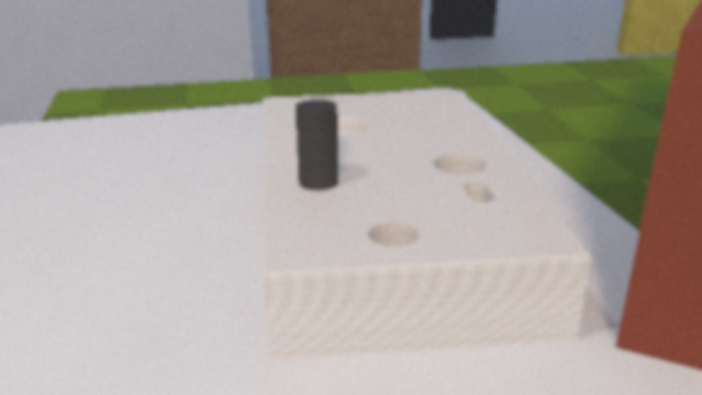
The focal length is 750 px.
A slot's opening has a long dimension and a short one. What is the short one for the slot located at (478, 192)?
roughly 1.0 cm
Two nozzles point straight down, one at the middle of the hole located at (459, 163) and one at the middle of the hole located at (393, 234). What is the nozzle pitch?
roughly 7.1 cm
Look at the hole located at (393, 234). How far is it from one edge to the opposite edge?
roughly 1.9 cm
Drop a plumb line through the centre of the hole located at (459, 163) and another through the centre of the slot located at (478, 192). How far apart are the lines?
roughly 2.9 cm
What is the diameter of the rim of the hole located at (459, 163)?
roughly 2.3 cm
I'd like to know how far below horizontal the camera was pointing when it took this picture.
roughly 25 degrees
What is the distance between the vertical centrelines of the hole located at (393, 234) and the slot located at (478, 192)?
roughly 5.0 cm
